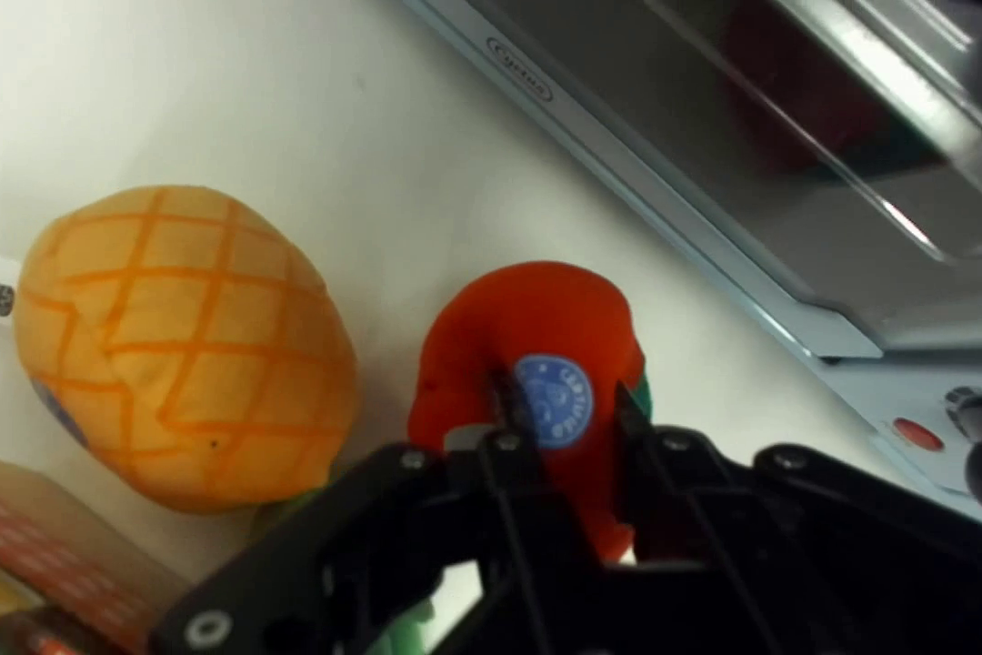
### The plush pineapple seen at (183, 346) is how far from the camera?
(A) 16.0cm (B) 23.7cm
(A)

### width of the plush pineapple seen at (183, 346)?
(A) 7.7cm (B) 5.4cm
(A)

